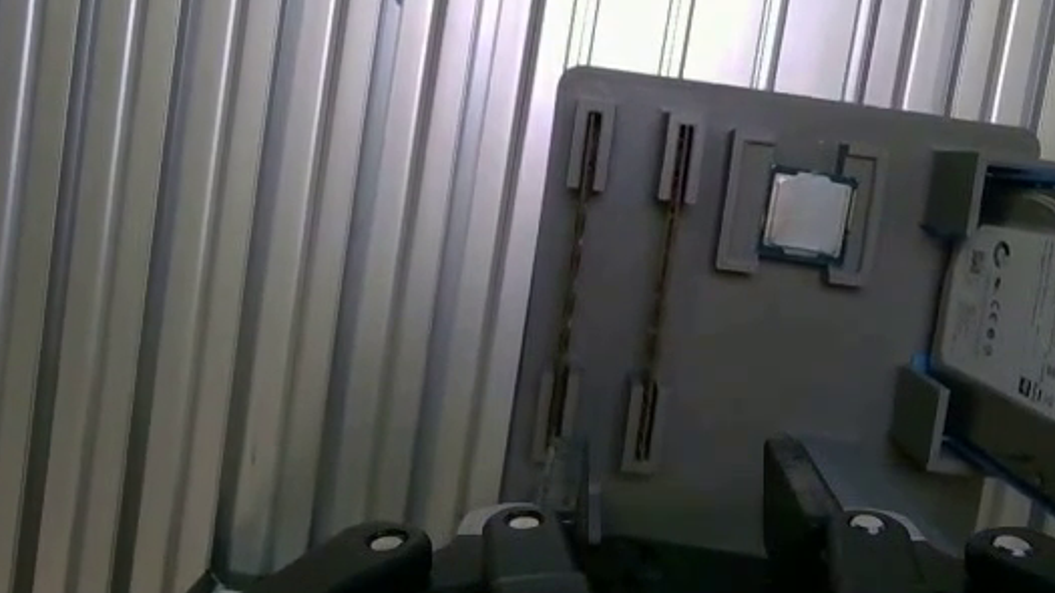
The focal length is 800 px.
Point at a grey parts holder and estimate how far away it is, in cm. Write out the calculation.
Location: (768, 346)
Opposite edges: (534, 290), (930, 347)
Apparent size = sqrt((930 - 534)**2 + (347 - 290)**2) = 400 px
True size ~ 17.1 cm
Depth = focal length * true size / apparent size = 800 * 17.1 / 400 = 34.2 cm
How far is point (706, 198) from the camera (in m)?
0.327
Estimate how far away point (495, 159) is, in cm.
33.2
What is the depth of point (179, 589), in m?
0.338
